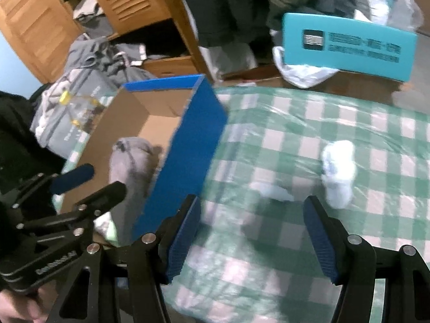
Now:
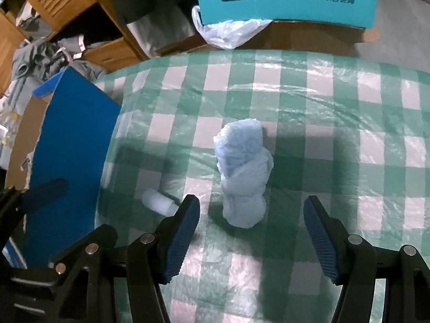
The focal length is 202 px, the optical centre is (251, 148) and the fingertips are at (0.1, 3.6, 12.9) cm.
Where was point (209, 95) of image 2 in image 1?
[309, 122]
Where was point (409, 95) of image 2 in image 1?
out of view
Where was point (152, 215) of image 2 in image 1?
[267, 201]
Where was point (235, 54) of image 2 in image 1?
[326, 96]
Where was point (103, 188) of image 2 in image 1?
[214, 178]
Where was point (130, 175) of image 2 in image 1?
[247, 171]
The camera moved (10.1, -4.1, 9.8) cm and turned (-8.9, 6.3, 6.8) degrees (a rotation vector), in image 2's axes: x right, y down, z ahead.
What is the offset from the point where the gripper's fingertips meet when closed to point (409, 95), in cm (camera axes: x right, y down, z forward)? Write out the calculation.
Same point in image 1: out of view, so can't triangulate
Depth by eye: about 18.0 cm
Right of the camera: about 18.9 cm
Down from the camera: about -6.3 cm
Offset = (right, down, depth) - fingertips = (18.9, -6.3, 18.0) - (0.1, 3.6, 12.9) = (18.8, -9.9, 5.1) cm
Between the fingers? no
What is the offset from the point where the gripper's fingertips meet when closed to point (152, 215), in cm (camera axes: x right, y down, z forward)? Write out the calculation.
Same point in image 1: (267, 201)
Lens distortion: too large to triangulate
Depth by eye: about 19.0 cm
Right of the camera: about -10.7 cm
Down from the camera: about 7.2 cm
Offset = (right, down, depth) - fingertips = (-10.7, 7.2, 19.0) - (0.1, 3.6, 12.9) = (-10.8, 3.6, 6.1) cm
Between the fingers? no
